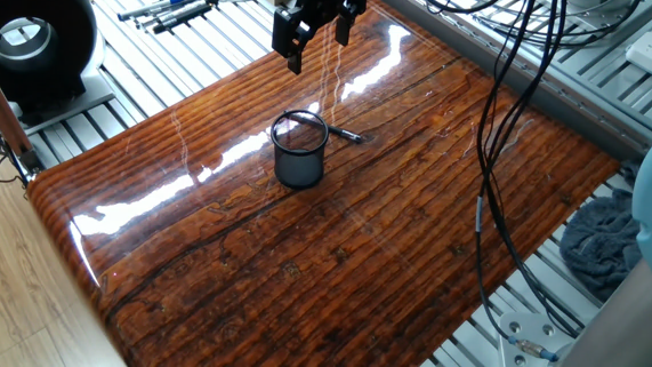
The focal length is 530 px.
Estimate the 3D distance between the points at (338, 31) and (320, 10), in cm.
9.9
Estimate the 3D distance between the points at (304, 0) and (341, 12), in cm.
6.9
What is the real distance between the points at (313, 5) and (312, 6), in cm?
0.2
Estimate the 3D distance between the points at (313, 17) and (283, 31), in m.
0.045
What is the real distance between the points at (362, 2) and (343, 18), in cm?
3.5
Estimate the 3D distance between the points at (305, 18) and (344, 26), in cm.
9.5
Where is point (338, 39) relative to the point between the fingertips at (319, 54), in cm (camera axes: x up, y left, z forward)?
2.5, -2.9, 1.8
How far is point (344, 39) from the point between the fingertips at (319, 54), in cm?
4.3
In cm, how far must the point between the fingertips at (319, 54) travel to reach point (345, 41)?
4.3
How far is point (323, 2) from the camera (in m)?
0.661
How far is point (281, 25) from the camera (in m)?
0.655
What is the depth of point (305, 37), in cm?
67.1
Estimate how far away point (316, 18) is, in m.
0.661
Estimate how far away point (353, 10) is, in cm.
72.5
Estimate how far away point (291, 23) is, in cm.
64.1
